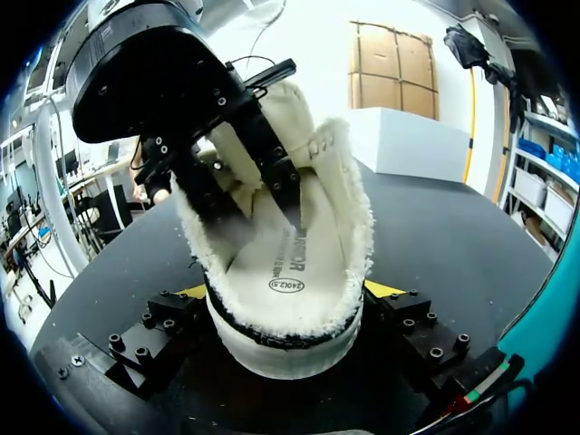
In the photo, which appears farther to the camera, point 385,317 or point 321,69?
point 321,69

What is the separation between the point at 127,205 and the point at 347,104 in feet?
8.198

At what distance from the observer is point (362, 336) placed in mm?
83

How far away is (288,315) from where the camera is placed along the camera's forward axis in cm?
6.9

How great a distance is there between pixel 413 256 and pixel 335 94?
1503 mm

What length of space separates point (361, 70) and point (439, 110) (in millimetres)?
770

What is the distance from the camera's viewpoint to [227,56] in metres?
1.125

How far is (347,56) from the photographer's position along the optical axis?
1063 mm

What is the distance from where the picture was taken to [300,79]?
48.20 inches

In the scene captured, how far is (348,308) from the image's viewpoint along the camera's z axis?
0.065 m

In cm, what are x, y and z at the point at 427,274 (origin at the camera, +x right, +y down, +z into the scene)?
(11.0, 4.8, 12.1)

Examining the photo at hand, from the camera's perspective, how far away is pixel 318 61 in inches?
44.58

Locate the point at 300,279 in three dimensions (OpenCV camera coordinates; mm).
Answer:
(4, 32, 90)

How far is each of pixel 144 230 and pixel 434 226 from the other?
35.2cm

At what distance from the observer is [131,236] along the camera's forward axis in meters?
0.173

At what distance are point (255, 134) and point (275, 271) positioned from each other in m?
0.079

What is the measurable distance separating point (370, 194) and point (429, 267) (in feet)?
0.533

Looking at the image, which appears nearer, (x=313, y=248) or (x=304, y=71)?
(x=313, y=248)

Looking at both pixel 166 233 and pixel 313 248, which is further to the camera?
pixel 166 233

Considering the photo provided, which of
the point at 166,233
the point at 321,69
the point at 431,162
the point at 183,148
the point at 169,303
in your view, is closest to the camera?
the point at 169,303

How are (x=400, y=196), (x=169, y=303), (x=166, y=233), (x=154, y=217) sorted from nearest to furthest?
(x=169, y=303), (x=166, y=233), (x=154, y=217), (x=400, y=196)

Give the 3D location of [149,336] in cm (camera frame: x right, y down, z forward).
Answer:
(-5.4, 4.6, 4.6)

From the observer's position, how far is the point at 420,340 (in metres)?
0.045
